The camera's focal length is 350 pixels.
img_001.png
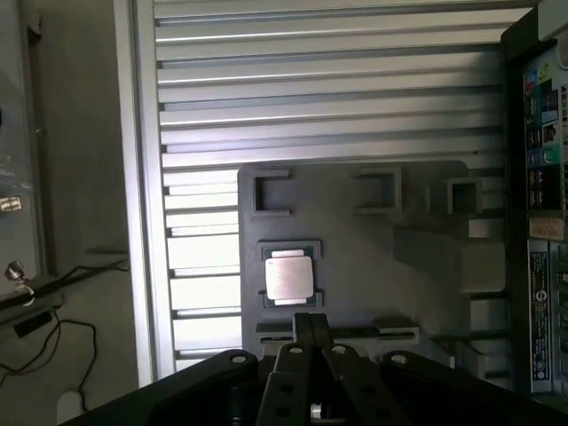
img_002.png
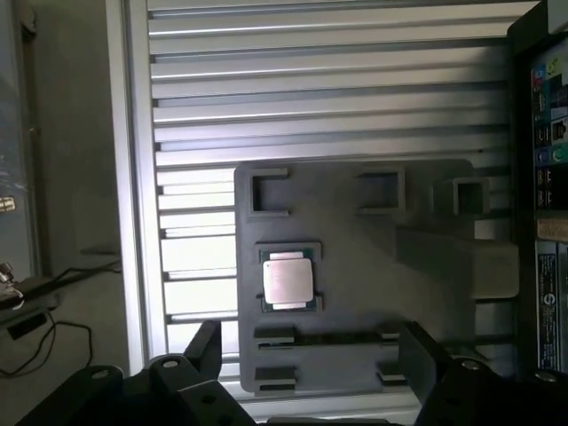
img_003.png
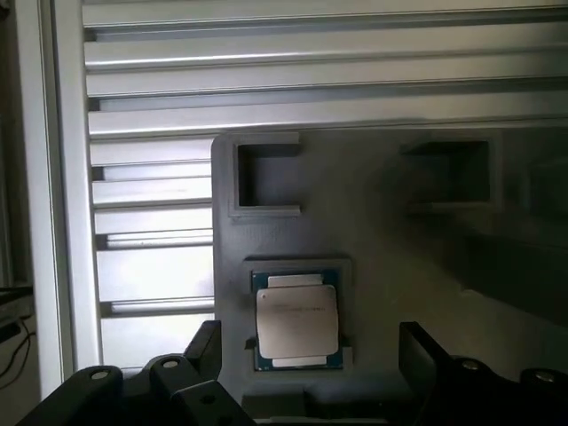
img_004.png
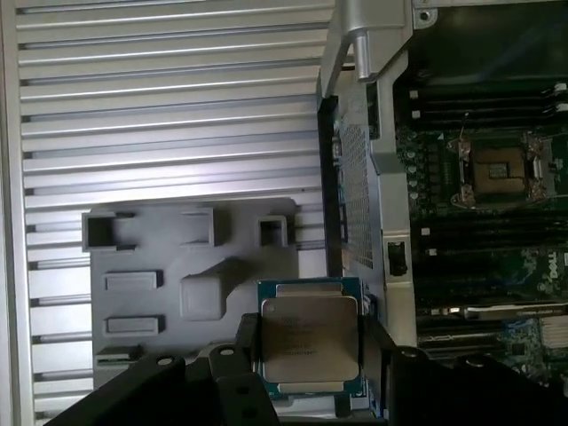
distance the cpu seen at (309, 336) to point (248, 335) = 0.029 metres.
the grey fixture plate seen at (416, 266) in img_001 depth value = 0.260 metres.
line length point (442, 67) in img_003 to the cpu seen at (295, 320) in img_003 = 0.163 metres.
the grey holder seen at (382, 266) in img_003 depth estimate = 0.192 metres.
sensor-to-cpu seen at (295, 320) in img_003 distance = 0.176 metres.
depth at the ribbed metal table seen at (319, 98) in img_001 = 0.323 metres.
